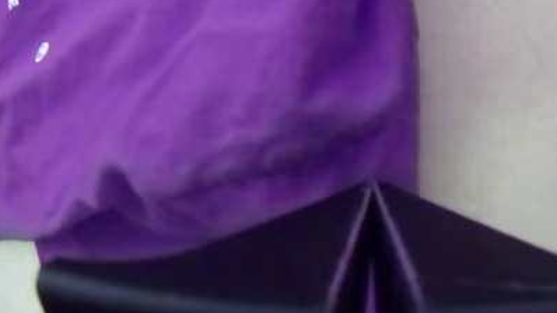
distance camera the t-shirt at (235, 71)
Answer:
around 13 cm
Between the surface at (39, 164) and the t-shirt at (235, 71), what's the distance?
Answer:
around 12 cm
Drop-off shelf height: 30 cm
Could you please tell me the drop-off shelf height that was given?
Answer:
The drop-off shelf height given is 30 cm.
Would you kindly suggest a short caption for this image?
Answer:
Purple cloth beside a dark gripper
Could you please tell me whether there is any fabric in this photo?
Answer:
Yes, there is.
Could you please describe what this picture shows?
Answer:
A slightly blurry close-up shows wrinkled purple fabric with small white marks at the upper left, lying on a pale surface, with a dark gripper along the bottom edge.
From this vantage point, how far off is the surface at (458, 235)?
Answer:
around 7 cm
